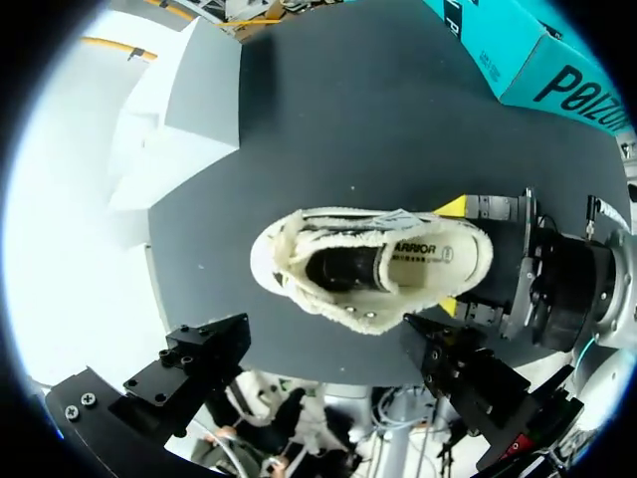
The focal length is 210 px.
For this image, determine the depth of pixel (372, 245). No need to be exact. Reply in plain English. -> Approximately 5 inches.
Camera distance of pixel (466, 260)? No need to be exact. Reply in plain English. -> Somewhere near 7 inches.
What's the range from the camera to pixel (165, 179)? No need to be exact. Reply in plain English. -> Depth: 12 inches.
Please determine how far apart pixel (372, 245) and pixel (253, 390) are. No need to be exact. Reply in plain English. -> I get 74 inches.
